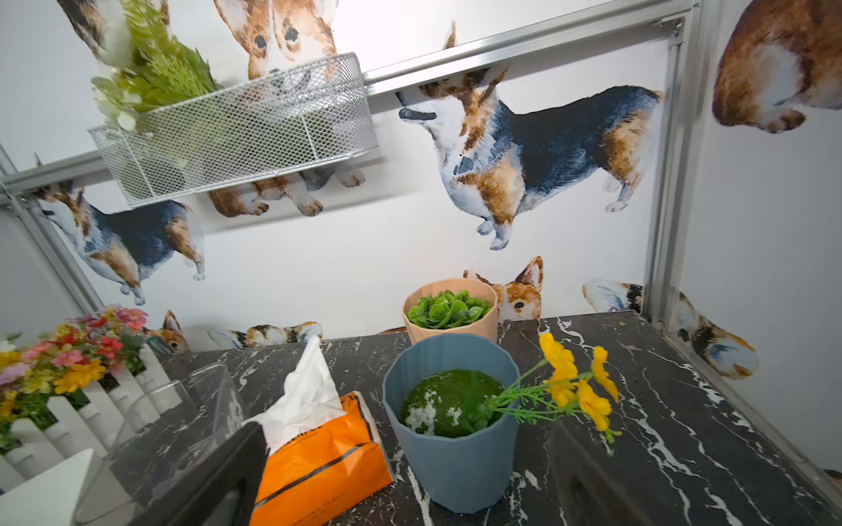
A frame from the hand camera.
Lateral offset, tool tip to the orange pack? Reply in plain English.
Estimate: 3.6 inches left.
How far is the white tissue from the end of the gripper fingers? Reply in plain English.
11.2 inches, roughly.
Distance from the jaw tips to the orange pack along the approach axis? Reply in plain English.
Estimated 4.8 inches.
